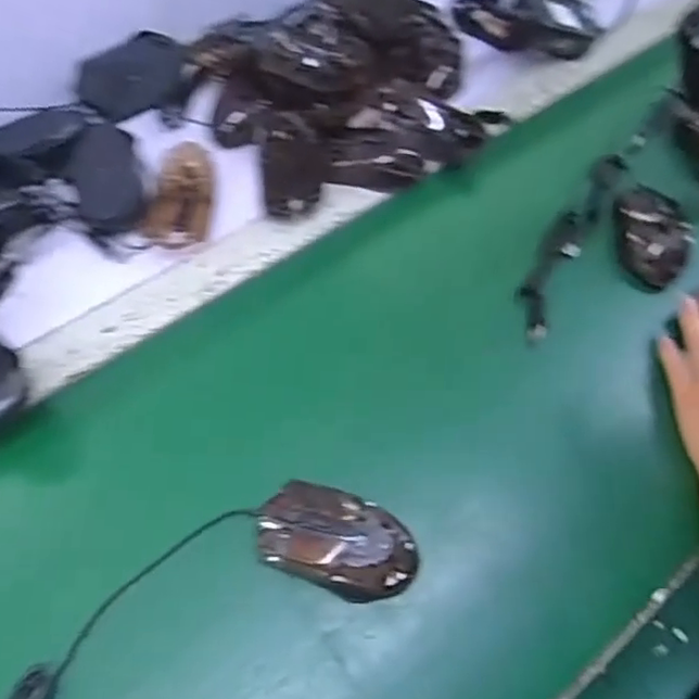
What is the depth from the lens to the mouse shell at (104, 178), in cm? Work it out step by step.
Edges: (104, 122), (104, 233)
True span across the line of sight ≈ 10.3 cm
Span in pixels = 233 − 122 = 111 px
Focal length ≈ 670 px
Depth = focal length × true span / span in pixels = 670 × 10.3 / 111 = 62.2 cm
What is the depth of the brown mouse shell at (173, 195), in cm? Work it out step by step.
Edges: (201, 145), (167, 248)
True span across the line of sight ≈ 9.9 cm
Span in pixels = √((201 − 167)² + (248 − 145)²) = 108 px
Depth = focal length × true span / span in pixels = 670 × 9.9 / 108 = 61.4 cm
